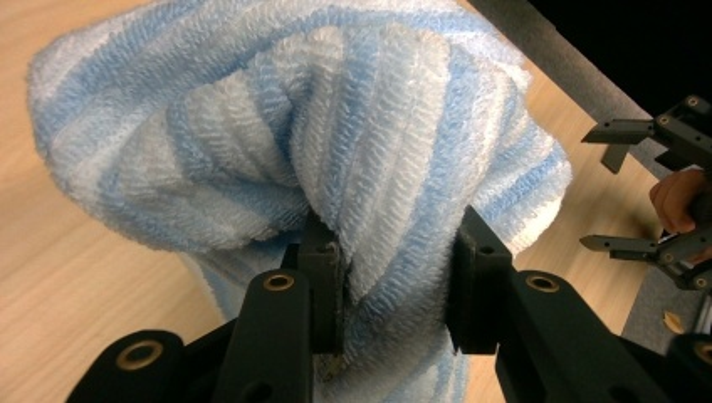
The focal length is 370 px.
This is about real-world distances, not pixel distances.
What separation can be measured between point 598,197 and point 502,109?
349 mm

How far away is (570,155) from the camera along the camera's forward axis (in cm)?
36.7

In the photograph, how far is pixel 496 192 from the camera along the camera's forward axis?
0.100 meters

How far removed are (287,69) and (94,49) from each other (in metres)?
0.048

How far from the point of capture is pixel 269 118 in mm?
81

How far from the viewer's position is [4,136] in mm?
234

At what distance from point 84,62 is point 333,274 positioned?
7.7 centimetres

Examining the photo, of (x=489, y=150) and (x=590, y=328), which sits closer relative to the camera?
(x=590, y=328)

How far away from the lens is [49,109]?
0.279 feet

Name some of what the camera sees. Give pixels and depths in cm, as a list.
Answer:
- towel (336,143): 7.8 cm

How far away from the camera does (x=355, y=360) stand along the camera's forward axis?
87 mm

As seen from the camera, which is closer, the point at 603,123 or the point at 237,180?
the point at 237,180

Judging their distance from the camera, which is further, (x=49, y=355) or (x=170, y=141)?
(x=49, y=355)

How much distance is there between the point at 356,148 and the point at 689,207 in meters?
0.340

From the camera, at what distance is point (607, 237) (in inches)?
9.98

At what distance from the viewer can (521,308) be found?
0.214ft

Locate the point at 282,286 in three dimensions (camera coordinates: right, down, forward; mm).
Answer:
(-14, 16, 70)

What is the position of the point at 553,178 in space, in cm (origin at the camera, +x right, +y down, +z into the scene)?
(5.8, -0.7, 10.6)
